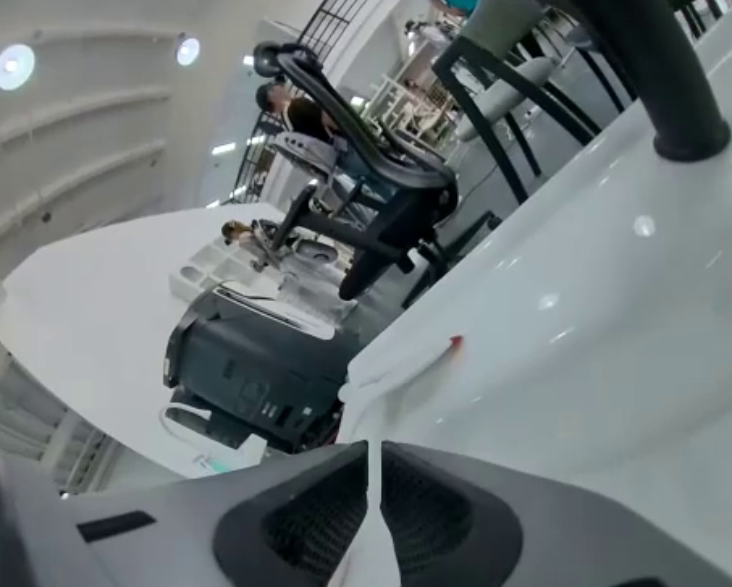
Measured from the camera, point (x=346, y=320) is 2448 millimetres away.
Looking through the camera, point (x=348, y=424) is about 234 millimetres away.
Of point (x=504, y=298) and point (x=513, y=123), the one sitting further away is point (x=513, y=123).
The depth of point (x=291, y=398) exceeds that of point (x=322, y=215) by 433 millimetres.
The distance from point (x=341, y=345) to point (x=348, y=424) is 1288 millimetres.
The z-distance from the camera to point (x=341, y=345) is 1502 millimetres.
